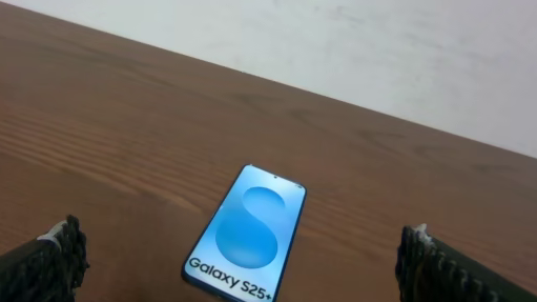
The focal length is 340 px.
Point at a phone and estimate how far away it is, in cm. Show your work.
Position in the image: (238, 258)
Endpoints: (212, 218), (288, 254)
Span in pixels = √((288 - 212)² + (254 - 218)²) = 84 px
True span ≈ 7.3 cm
Depth = focal length × true span / span in pixels = 340 × 7.3 / 84 = 29.5 cm
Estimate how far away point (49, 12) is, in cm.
60.7
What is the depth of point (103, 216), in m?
0.29
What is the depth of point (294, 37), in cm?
57.6
